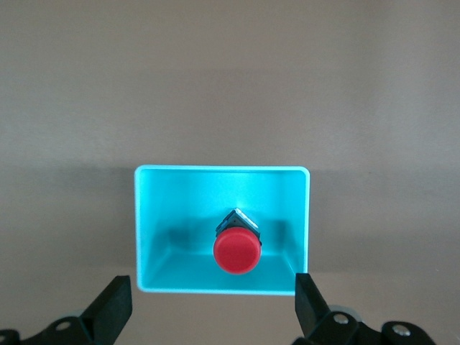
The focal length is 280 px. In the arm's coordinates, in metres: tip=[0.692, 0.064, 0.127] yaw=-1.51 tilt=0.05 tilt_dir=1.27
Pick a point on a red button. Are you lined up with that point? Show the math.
Red button: pixel (236, 250)
Where the gripper would land: (222, 248)
Offset right in the picture ≈ 0.011 m
Offset up in the picture ≈ -0.002 m
Picture right, in the arm's axes = (cos(yaw), sin(yaw)) = (cos(-1.51), sin(-1.51)) = (0.061, -0.998)
Picture up, in the arm's axes = (-sin(yaw), cos(yaw)) = (0.998, 0.061)
Move = offset right × picture right + offset up × picture up = 0.011 × (0.061, -0.998) + (-0.002) × (0.998, 0.061) = (-0.001, -0.011) m
Target = tip + move = (0.692, 0.064) + (-0.001, -0.011) = (0.691, 0.053) m
Distance to move = √((-0.001)² + (-0.011)²) = 0.011 m
Lined up (within 0.02 m)? 0.011 < 0.02, so yes
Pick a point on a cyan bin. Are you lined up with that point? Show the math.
Cyan bin: pixel (147, 223)
Where the gripper would land: (222, 248)
Offset right in the picture ≈ -0.068 m
Offset up in the picture ≈ 0.015 m
Picture right, in the arm's axes = (cos(yaw), sin(yaw)) = (cos(-1.51), sin(-1.51)) = (0.061, -0.998)
Picture up, in the arm's axes = (-sin(yaw), cos(yaw)) = (0.998, 0.061)
Move = offset right × picture right + offset up × picture up = -0.068 × (0.061, -0.998) + 0.015 × (0.998, 0.061) = (0.011, 0.069) m
Target = tip + move = (0.692, 0.064) + (0.011, 0.069) = (0.703, 0.133) m
Distance to move = √(0.011² + 0.069²) = 0.070 m
Lined up (within 0.02 m)? 0.070 ≥ 0.02, so no
